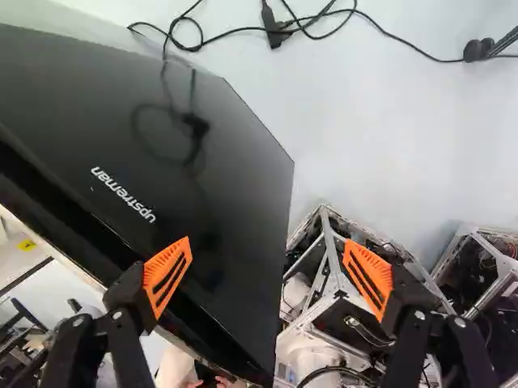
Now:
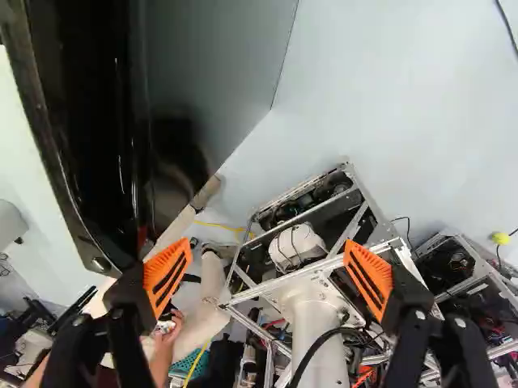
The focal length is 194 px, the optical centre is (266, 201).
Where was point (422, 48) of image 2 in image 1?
[340, 98]
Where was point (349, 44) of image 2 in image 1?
[282, 121]
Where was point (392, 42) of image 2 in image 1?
[314, 105]
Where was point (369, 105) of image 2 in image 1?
[321, 153]
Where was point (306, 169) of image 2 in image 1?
[295, 217]
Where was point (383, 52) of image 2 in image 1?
[311, 115]
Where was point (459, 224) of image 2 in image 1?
[475, 217]
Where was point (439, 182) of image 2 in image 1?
[426, 187]
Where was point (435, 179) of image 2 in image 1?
[420, 186]
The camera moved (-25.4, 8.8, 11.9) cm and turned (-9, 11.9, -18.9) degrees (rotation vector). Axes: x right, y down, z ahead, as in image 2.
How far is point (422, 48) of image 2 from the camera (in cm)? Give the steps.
In image 1: (340, 98)
Lens distortion: too large to triangulate
Estimated depth ≈ 63.9 cm
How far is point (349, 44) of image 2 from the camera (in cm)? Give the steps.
In image 1: (282, 121)
Lens distortion: small
Without the rotation = (282, 121) rotated by (9, -11.9, 18.9) degrees = (274, 88)
Disparity in x = 274 - 349 = -75 px
Pixels from centre = 274 - 266 = 8 px
Depth = (focal length * move right - pixels from centre * move ahead) / disparity = (194 * (-25.4) - 8 * 11.9) / (-75) = (-4927.6 - 95.2) / (-75) = -5022.8 / (-75) = 67.0 cm
